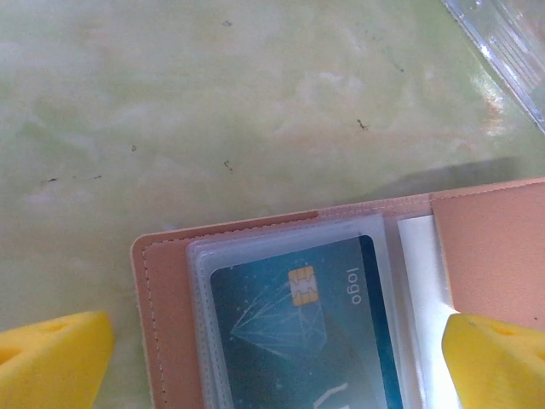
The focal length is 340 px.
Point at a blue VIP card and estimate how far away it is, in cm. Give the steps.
Position in the image: (301, 314)
Opposite edges: (223, 350), (385, 321)
Apparent size = √((385 - 223)² + (350 - 321)²) = 165 px
True size ≈ 5.3 cm
Depth = focal length × true size / apparent size = 340 × 5.3 / 165 = 10.9 cm
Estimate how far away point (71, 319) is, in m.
0.084
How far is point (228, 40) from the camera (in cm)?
11.1
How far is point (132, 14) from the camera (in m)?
0.103
